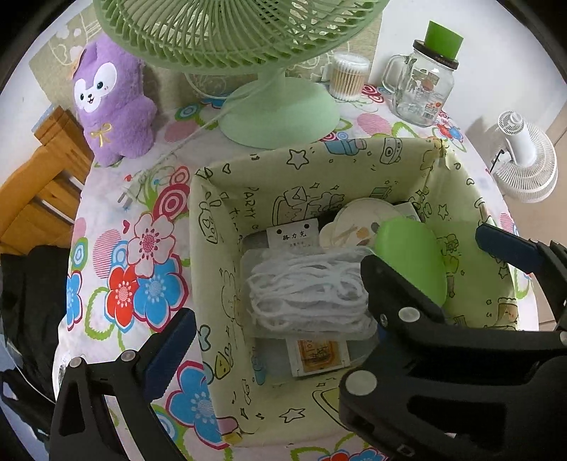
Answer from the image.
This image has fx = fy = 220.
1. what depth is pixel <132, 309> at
~18.2 centimeters.
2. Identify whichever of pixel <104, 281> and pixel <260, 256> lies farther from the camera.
Pixel <104, 281>.
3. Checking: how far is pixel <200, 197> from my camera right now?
~11.1 centimeters.
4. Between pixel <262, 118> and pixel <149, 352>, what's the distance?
~26.9 centimeters.
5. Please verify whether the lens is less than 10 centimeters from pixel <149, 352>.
Yep.
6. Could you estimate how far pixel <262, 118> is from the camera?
~24.0 centimeters.
